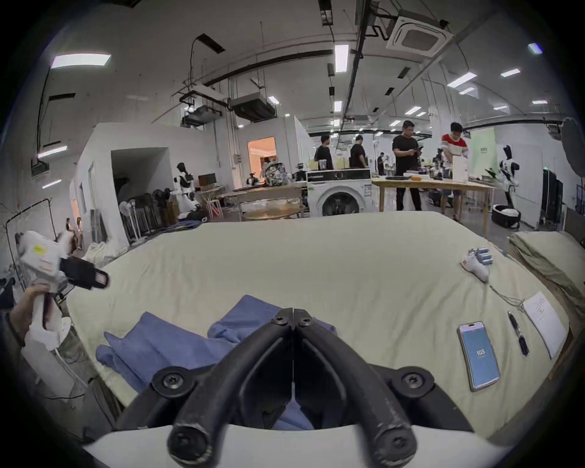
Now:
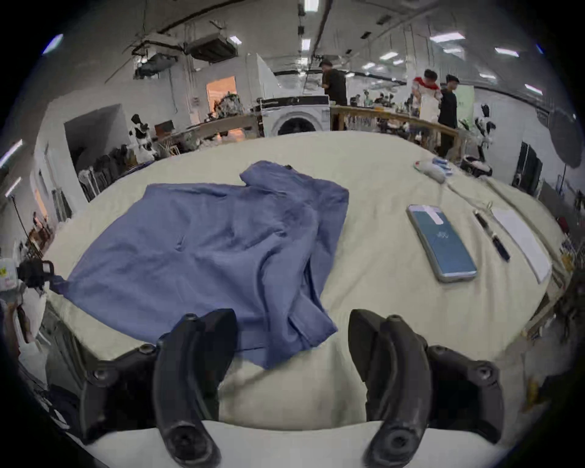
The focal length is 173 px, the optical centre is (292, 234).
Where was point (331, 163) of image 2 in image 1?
[391, 272]
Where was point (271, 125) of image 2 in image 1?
[316, 199]
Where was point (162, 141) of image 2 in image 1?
[204, 193]
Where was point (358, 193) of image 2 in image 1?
[421, 319]
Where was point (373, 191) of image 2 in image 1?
[432, 312]
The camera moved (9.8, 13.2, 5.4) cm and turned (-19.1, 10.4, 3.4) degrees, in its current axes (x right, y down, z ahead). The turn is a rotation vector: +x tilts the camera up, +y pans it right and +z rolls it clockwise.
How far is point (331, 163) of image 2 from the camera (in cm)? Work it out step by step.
Same point in image 1: (391, 272)
Lens distortion: too large to triangulate
Depth by eye ≈ 44.4 cm
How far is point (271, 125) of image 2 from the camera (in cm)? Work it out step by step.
Same point in image 1: (316, 199)
Lens distortion: too large to triangulate
Depth by eye ≈ 132.8 cm
